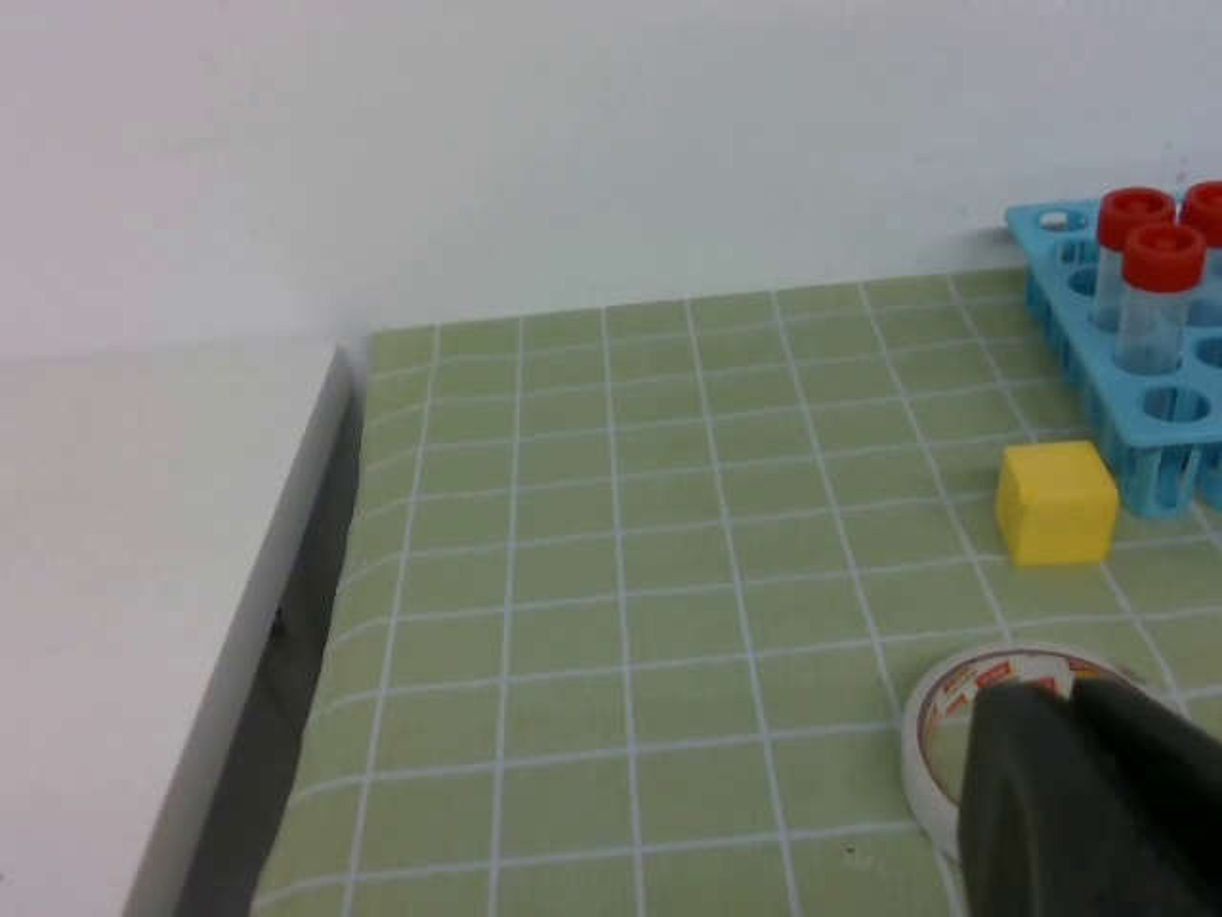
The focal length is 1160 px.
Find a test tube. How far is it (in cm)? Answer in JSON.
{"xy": [1165, 253], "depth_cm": 46.2}
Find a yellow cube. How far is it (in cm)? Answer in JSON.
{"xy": [1058, 497], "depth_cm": 47.1}
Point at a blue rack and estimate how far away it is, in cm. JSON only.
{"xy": [1156, 425], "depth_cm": 47.5}
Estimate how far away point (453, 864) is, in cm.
40.5
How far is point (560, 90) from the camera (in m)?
0.627
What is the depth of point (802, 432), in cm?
58.8
